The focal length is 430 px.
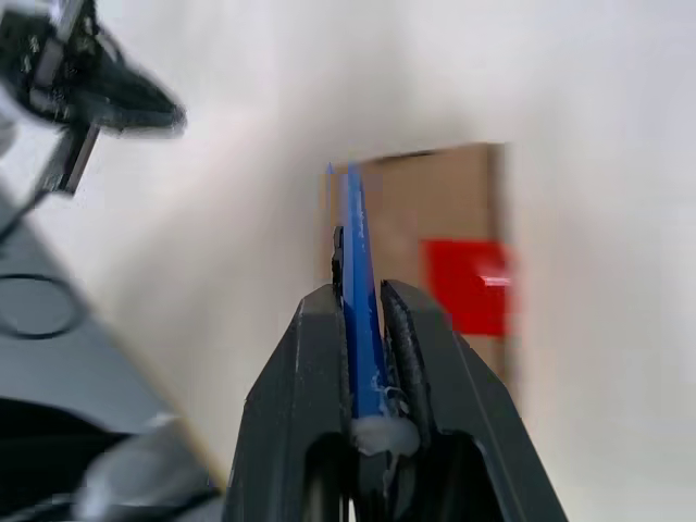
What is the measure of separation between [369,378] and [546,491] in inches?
1.08

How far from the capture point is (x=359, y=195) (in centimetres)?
11.2

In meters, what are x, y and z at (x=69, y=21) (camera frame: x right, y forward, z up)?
(-0.131, 0.206, 0.116)

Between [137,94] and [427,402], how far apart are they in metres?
0.21

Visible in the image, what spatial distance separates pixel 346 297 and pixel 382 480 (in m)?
0.03

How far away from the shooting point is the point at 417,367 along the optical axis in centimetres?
6.5

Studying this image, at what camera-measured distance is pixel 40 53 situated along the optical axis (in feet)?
0.67

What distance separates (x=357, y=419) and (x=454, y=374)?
0.02 m

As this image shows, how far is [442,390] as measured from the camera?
61 millimetres

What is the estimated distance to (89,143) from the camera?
0.26m

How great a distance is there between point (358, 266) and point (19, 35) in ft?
0.72

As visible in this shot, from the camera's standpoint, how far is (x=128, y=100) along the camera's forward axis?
212 millimetres

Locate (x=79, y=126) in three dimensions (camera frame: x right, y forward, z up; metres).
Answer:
(-0.137, 0.226, 0.071)

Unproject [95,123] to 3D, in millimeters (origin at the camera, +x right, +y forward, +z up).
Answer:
(-128, 223, 72)

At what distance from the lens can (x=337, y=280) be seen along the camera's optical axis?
9.7 centimetres

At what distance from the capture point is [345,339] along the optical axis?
69mm

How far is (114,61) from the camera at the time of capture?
8.43 inches
